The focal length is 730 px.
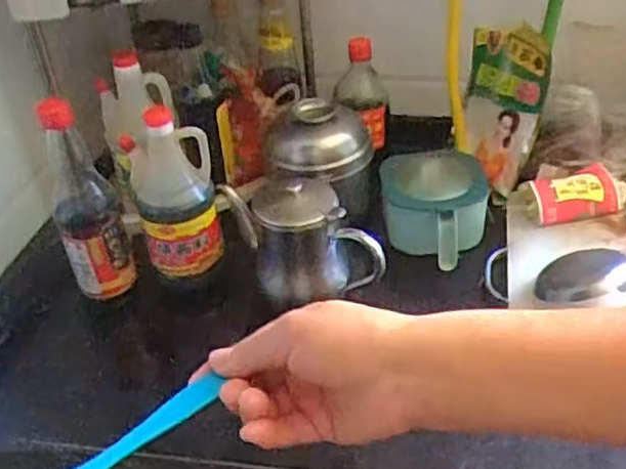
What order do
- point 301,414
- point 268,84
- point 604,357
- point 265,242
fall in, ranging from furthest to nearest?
point 268,84 → point 265,242 → point 301,414 → point 604,357

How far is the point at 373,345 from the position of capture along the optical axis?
35.1 cm

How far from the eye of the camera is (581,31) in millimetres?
885

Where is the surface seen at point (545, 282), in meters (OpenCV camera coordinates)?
(0.248, 0.051, 0.770)

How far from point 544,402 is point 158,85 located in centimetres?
68.3

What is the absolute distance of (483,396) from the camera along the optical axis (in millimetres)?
342

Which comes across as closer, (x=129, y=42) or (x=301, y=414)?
(x=301, y=414)

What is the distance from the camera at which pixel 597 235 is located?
861 millimetres

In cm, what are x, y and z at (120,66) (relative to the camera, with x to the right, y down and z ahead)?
(-22.3, -19.5, 86.3)

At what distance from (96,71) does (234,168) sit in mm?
212

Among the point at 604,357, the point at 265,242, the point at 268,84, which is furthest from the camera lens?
the point at 268,84

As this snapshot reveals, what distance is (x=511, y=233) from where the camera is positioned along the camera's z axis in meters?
0.854

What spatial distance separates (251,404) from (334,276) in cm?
44.0

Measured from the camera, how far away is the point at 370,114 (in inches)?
38.13

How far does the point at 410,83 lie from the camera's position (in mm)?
1035

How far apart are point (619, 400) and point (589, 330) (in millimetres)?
35

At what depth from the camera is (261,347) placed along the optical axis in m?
0.374

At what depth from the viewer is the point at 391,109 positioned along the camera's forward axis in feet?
3.461

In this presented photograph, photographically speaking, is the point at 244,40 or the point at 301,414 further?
the point at 244,40

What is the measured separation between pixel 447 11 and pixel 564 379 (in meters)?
1.031

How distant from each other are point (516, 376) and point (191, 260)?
0.549m

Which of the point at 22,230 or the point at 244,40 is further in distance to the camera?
the point at 244,40

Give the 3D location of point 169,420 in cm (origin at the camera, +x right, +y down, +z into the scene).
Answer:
(-7.3, 9.5, 37.8)
